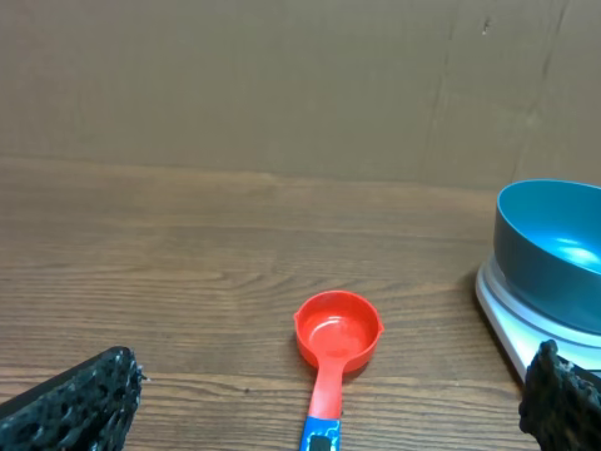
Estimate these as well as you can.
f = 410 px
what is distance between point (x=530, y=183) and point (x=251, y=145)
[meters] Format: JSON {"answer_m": 0.380}
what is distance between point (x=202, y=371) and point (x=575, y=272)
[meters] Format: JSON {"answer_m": 0.270}
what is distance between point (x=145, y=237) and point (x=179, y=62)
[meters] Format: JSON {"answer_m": 0.249}
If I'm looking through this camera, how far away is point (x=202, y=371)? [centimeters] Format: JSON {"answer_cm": 30.1}
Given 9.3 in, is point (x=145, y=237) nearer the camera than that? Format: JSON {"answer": false}
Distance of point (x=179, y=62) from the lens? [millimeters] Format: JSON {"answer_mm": 552}
